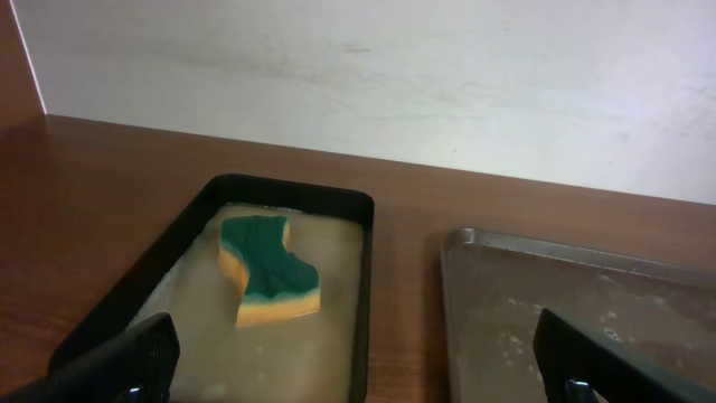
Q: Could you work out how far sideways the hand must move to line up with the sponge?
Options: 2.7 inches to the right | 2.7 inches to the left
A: 2.7 inches to the left
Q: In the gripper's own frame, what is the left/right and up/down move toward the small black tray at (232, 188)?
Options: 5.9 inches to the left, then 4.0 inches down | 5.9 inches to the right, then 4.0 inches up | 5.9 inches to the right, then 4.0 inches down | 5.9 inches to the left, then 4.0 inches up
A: 5.9 inches to the left, then 4.0 inches down
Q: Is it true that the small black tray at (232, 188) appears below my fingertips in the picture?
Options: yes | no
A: no
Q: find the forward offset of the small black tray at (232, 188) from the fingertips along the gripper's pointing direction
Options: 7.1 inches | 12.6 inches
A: 12.6 inches
